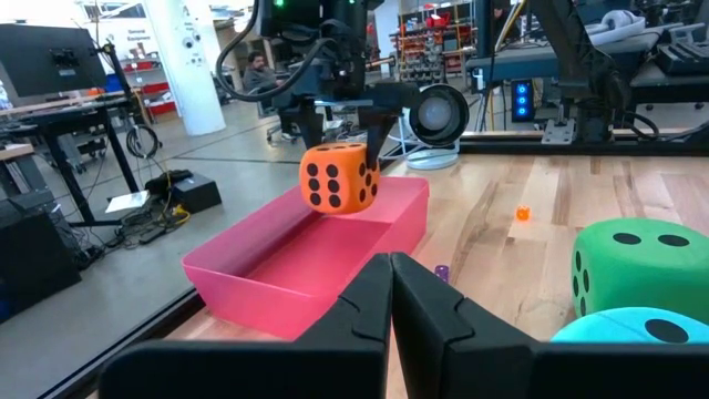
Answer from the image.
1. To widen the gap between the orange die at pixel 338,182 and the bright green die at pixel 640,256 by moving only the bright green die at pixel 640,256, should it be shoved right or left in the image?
Right.
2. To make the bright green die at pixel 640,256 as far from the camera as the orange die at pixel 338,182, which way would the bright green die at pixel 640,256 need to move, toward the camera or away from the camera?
Away from the camera.
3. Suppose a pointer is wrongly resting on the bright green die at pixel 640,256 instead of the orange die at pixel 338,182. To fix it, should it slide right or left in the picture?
Left.
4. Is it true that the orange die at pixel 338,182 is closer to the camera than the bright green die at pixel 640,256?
No.
